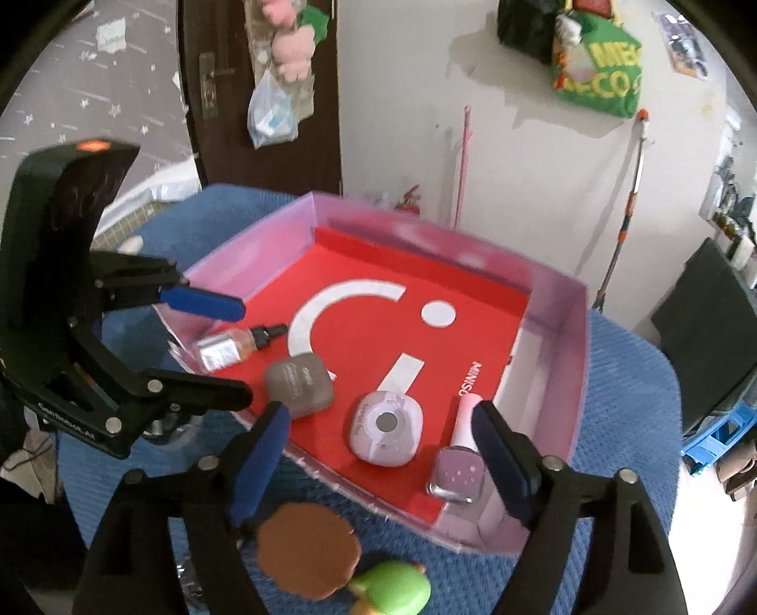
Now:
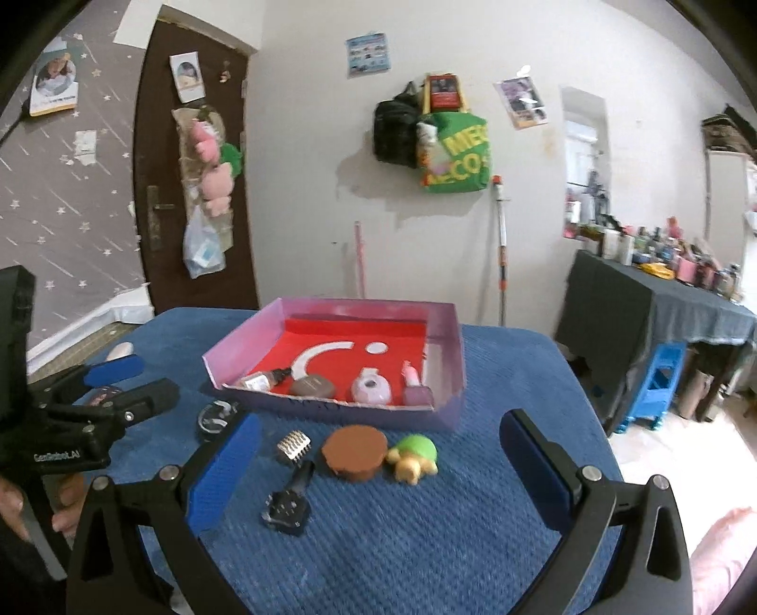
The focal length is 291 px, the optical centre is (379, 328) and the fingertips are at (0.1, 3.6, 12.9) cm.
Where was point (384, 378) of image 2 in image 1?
[419, 406]
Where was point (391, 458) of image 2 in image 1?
[354, 589]
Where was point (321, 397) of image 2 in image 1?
[298, 419]
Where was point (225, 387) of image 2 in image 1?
[178, 349]
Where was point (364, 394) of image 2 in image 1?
[367, 441]
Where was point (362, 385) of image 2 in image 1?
[372, 420]
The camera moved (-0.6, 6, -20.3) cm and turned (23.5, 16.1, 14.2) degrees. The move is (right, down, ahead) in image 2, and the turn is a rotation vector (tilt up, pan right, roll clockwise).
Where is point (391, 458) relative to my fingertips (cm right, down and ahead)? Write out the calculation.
In image 1: (354, 589)
Lens distortion: too large to triangulate
Depth by eye: about 24.5 cm
Right of the camera: about 1.1 cm
Down from the camera: about 11.7 cm
Offset = (right, down, depth) - fingertips = (1.1, 11.7, 24.5) - (0.1, 3.6, 12.9) = (1.0, 8.1, 11.6) cm
Would closing now pinch that exact spot? no
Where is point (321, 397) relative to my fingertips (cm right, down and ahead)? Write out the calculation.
In image 1: (298, 419)
Lens distortion: small
Without the rotation = (298, 419) rotated by (-23.5, -16.1, -14.2) degrees = (214, 649)
Parallax in y = 649 - 397 = 252 px
Pixels from centre = 649 - 328 = 321 px
Depth = (focal length * move down - pixels from centre * move ahead) / parallax = (291 * 6 - 321 * (-20.3)) / 252 = (1746 - (-6516.3)) / 252 = 8262.3 / 252 = 32.8 cm
Right of the camera: about -6.8 cm
Down from the camera: about 8.1 cm
Offset = (right, down, depth) - fingertips = (-6.8, 8.1, 32.8) - (0.1, 3.6, 12.9) = (-6.9, 4.5, 19.9) cm
Would closing now pinch that exact spot? no
